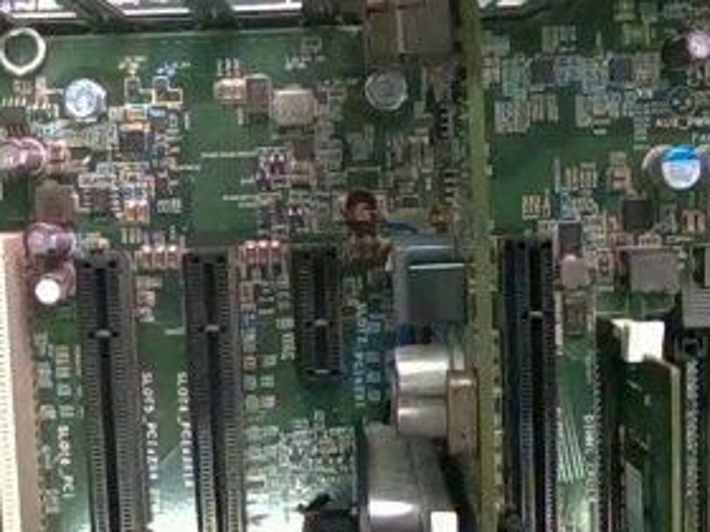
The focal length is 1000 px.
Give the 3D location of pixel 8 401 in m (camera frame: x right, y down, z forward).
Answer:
(-0.064, 0.025, 0.186)

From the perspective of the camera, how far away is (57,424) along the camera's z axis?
0.196 metres

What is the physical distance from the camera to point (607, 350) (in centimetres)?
19.7

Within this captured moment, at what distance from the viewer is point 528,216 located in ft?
0.648

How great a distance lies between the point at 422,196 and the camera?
19.6cm

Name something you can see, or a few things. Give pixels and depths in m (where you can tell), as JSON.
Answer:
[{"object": "glossy green motherboard", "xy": [259, 196], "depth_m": 0.195}, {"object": "gpu", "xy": [424, 449]}]

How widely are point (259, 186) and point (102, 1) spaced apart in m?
0.046

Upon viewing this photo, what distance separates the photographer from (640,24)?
0.640 ft

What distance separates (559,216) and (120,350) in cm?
9.0

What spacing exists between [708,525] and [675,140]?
0.079m

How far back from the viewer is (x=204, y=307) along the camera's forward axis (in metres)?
0.195

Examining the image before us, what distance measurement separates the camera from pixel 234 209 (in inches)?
7.67

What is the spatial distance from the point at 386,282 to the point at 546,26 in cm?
5.9

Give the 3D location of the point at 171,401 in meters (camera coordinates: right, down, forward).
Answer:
(-0.036, 0.027, 0.197)

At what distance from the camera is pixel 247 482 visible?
200 mm
